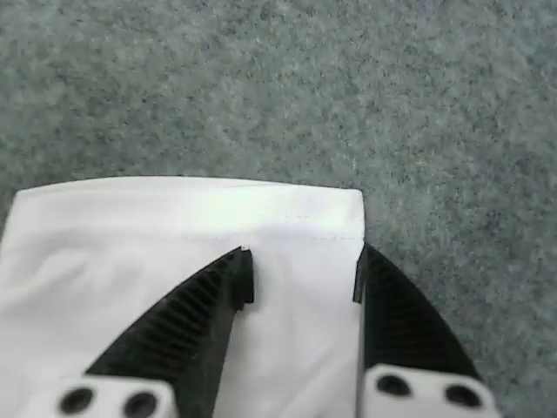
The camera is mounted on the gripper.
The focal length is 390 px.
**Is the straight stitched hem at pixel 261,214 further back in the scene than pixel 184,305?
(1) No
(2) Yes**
(2)

